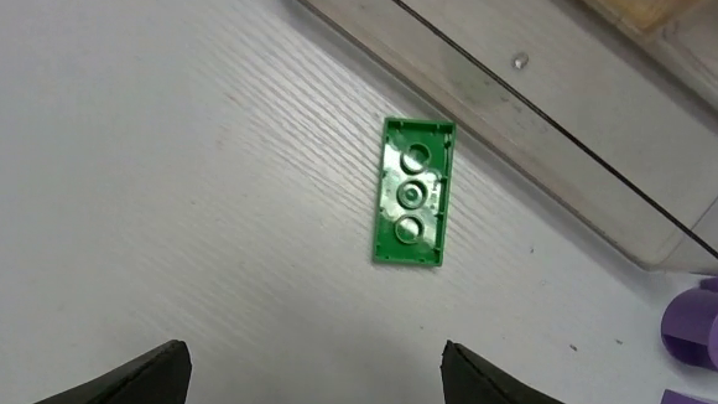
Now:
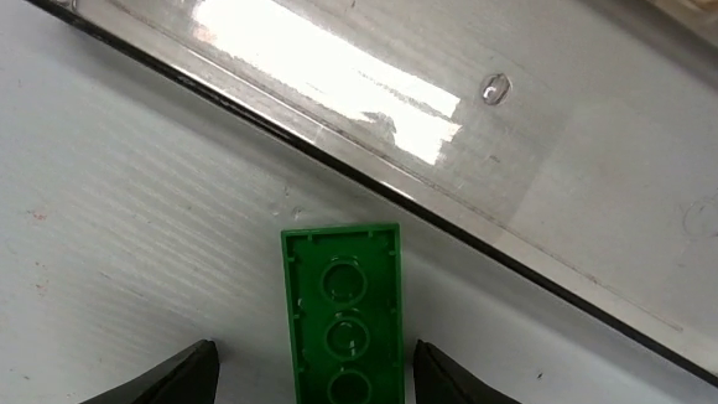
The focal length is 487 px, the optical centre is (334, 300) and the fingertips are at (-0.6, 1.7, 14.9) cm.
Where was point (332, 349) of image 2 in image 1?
[402, 200]
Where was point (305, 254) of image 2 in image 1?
[395, 137]
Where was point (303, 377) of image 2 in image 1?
[381, 215]
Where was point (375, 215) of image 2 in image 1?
[441, 120]
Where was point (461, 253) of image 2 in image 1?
[488, 157]
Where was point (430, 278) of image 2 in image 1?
[469, 171]
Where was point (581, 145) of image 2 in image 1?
[570, 103]
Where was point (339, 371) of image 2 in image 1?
[404, 215]
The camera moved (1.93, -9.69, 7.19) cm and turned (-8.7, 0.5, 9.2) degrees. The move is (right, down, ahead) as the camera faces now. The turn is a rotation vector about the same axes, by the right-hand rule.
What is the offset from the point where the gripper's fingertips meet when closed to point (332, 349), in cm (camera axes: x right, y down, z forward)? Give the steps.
Match in image 1: (402, 200)
Lens distortion: small
Corrected for the turn = (402, 200) rotated by (8.7, -0.5, -9.2) degrees = (377, 110)
Disparity in y = 110 - 349 = -239 px
Pixels from centre = 110 - 300 = -190 px
Depth = (focal length * move down - pixels from centre * move ahead) / disparity = (487 * (-9.69) - (-190) * 7.19) / (-239) = (-4719.03 - (-1366.1)) / (-239) = -3352.93 / (-239) = 14.0 cm
Right of the camera = (x - centre x) * depth / focal length = (332 - 334) * 14.0 / 487 = -0.1 cm
Down from the camera = (y - centre y) * depth / focal length = (349 - 300) * 14.0 / 487 = 1.4 cm
Offset = (right, down, depth) - fingertips = (-0.1, 1.4, 14.0) - (-0.6, 1.7, 14.9) = (0.5, -0.3, -0.9) cm
Between the fingers? yes
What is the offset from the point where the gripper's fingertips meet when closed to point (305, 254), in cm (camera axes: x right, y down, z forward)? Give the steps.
Match in image 1: (395, 137)
Lens distortion: small
Corrected for the turn = (395, 137) rotated by (8.7, -0.5, -9.2) degrees = (360, 42)
Disparity in y = 42 - 254 = -212 px
Pixels from centre = 42 - 300 = -258 px
Depth = (focal length * move down - pixels from centre * move ahead) / disparity = (487 * (-9.69) - (-258) * 7.19) / (-212) = (-4719.03 - (-1855.02)) / (-212) = -2864.01 / (-212) = 13.5 cm
Right of the camera = (x - centre x) * depth / focal length = (305 - 334) * 13.5 / 487 = -0.8 cm
Down from the camera = (y - centre y) * depth / focal length = (254 - 300) * 13.5 / 487 = -1.3 cm
Offset = (right, down, depth) - fingertips = (-0.8, -1.3, 13.5) - (-0.6, 1.7, 14.9) = (-0.2, -3.0, -1.4) cm
Between the fingers? no
